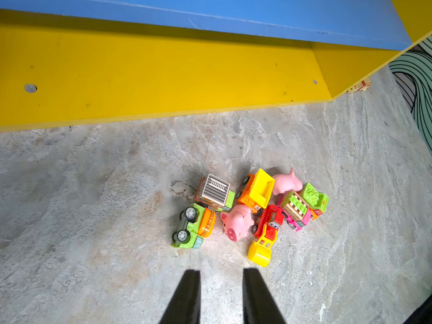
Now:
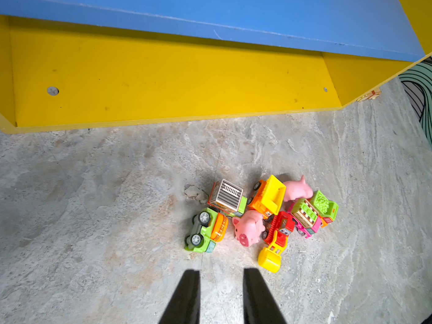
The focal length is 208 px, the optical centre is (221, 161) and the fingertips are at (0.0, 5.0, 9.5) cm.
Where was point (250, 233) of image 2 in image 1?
[238, 227]
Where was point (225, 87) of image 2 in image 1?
[211, 81]
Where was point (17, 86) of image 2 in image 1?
out of view
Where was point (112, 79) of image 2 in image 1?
[93, 75]
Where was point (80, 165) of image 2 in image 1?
[61, 164]
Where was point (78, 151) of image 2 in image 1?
[59, 150]
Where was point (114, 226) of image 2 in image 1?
[98, 225]
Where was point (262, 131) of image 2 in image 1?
[250, 125]
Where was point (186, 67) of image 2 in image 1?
[171, 61]
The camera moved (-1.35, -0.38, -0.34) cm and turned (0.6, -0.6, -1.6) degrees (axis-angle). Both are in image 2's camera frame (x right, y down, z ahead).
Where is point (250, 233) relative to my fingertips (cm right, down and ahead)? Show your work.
Match in image 1: (238, 227)
Lens distortion: small, but non-square pixels can throw off triangulation
Depth ≈ 23.2 cm
Right of the camera ≈ 3.2 cm
Down from the camera ≈ 7.5 cm
From the fingertips = (right, down, depth) - fingertips = (3.2, 7.5, 23.2) - (0.0, 5.0, 9.5) = (3.2, 2.5, 13.7) cm
If I closed now, would that point be between the fingertips? no
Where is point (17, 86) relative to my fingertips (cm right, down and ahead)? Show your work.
Match in image 1: out of view, so can't triangulate
Depth ≈ 20.3 cm
Right of the camera ≈ -20.0 cm
Down from the camera ≈ -6.9 cm
From the fingertips = (right, down, depth) - fingertips = (-20.0, -6.9, 20.3) - (0.0, 5.0, 9.5) = (-20.0, -11.9, 10.8) cm
If I closed now, would that point be between the fingertips? no
